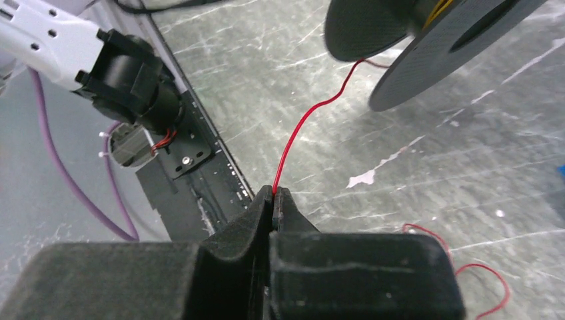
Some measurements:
- what's the real distance point 106,150 to point 106,121
- 5cm
- how far point 441,25 from point 170,181
- 36cm
- What is the distance between the camera and point 276,89?
- 41cm
